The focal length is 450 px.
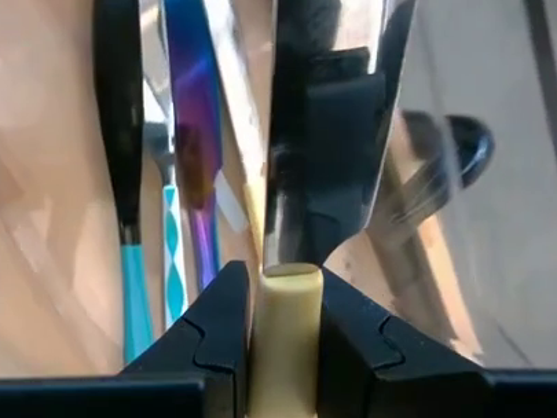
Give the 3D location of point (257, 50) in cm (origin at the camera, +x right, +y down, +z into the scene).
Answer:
(-1.0, -7.3, 20.7)

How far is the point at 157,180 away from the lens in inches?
7.76

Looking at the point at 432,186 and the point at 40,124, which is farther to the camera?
the point at 432,186

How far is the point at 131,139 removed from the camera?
0.190 metres

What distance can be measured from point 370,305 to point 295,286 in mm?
15

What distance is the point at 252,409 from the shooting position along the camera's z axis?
8.3 cm

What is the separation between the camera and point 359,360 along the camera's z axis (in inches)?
2.60

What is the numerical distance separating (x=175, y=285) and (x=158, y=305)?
13 millimetres

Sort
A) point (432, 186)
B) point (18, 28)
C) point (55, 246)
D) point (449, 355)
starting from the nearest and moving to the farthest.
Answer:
point (449, 355) < point (18, 28) < point (55, 246) < point (432, 186)

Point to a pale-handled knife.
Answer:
(330, 116)

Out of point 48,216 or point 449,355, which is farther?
point 48,216

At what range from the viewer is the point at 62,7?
17.3cm

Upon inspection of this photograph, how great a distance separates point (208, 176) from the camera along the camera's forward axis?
206 mm

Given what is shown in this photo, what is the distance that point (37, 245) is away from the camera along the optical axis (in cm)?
18.8

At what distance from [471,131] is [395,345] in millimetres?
196

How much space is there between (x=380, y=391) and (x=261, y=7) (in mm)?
185

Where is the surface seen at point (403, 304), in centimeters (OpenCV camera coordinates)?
(7.2, 5.5, 26.6)

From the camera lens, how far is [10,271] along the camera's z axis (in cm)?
18.6
